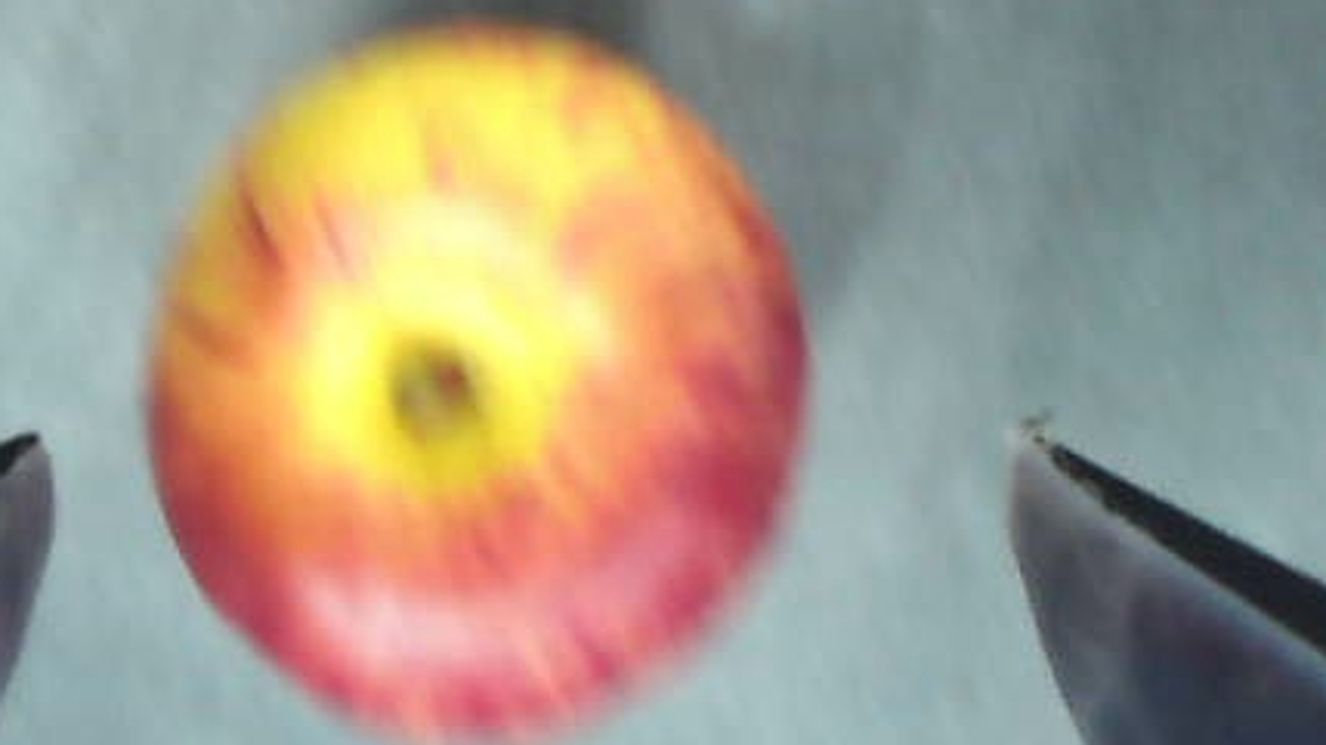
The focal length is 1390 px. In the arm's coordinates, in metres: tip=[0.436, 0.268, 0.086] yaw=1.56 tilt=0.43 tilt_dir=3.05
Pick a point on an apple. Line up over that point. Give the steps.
Apple: at (480, 375)
Going straight down, the gripper lands at: (547, 469)
Error right in the picture ≈ -0.006 m
Error up in the picture ≈ 0.009 m
Picture right, in the arm's axes = (cos(yaw), sin(yaw)) = (cos(1.56), sin(1.56)) = (0.011, 1.000)
Picture up, in the arm's axes = (-sin(yaw), cos(yaw)) = (-1.000, 0.011)
Move = error right × picture right + error up × picture up = -0.006 × (0.011, 1.000) + 0.009 × (-1.000, 0.011) = (-0.009, -0.006) m
Target = tip + move = (0.436, 0.268) + (-0.009, -0.006) = (0.427, 0.262) m
Length of the move = √((-0.009)² + (-0.006)²) = 0.011 m
Lined up before the move (within 0.02 m)? 0.011 < 0.02, so yes
